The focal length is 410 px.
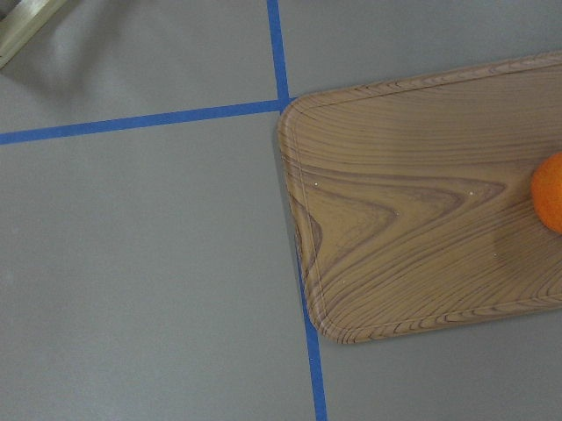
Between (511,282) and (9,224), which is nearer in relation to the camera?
(511,282)

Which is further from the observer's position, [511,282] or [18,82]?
[18,82]

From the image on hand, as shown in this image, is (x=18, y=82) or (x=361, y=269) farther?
(x=18, y=82)

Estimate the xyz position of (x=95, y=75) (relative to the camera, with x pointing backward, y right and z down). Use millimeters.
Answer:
(-368, -168, -124)

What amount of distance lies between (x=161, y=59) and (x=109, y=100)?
2.34 inches

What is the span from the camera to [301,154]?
0.35 metres

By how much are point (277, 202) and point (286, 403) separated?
0.580 ft

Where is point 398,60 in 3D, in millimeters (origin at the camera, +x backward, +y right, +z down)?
(-362, 103, -135)

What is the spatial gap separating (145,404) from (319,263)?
19.8 centimetres

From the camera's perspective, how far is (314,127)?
1.148 feet

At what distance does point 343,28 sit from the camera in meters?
0.36

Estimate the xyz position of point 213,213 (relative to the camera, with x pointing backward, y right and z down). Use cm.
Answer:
(-36.2, -6.0, 0.1)

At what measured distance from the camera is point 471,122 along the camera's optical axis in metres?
0.35

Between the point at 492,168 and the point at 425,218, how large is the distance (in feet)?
0.23

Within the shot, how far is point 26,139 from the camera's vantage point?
368 millimetres

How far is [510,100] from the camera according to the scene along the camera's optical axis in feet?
1.14

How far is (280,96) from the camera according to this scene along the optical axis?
1.193 ft

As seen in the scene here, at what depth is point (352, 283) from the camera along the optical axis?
0.35 m

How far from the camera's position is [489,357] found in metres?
0.35

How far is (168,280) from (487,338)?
11.17 inches

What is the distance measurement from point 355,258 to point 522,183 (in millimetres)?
155
